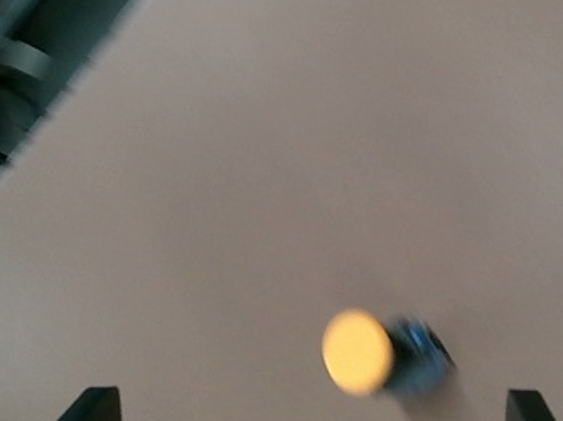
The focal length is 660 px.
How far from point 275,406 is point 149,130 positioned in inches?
11.50

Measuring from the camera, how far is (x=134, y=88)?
2.149ft

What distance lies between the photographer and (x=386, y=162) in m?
0.45

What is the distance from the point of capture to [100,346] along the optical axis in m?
0.59

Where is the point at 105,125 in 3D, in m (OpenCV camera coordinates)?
(-0.174, -0.086, 0.670)

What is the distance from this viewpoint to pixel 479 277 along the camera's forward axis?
0.39m

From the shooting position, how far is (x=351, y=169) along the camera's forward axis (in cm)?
46.5

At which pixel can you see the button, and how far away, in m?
(383,357), 0.325 m

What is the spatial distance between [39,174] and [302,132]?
35.2 cm

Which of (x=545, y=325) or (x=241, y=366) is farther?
(x=241, y=366)

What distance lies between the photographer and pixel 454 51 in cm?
43.3

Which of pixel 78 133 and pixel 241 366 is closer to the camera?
pixel 241 366

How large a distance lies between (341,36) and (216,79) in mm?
132

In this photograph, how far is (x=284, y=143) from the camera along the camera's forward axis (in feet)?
1.68

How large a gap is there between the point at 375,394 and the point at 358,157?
16.2cm

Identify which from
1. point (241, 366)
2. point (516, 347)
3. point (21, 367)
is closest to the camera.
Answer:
point (516, 347)

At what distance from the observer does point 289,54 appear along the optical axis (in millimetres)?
534

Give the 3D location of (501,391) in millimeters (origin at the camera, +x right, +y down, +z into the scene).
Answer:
(124, 102, 360)
